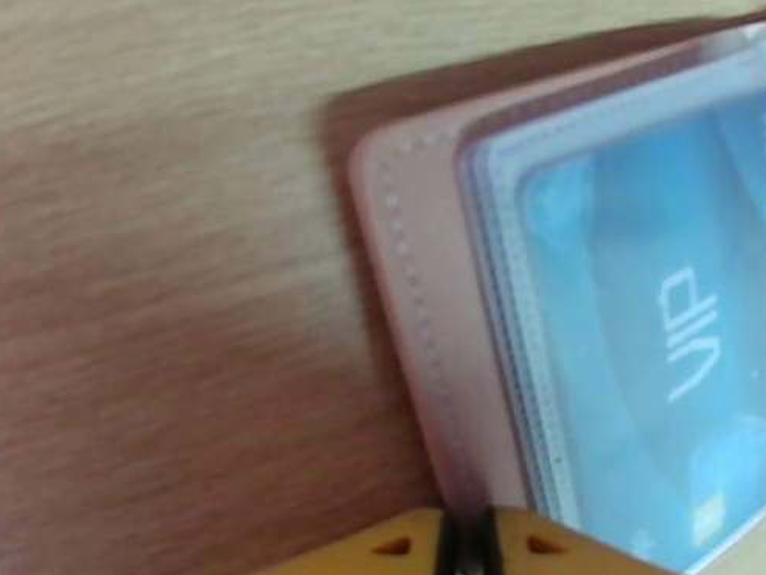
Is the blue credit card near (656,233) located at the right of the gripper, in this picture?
Yes
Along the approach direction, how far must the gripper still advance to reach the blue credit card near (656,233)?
1.9 centimetres
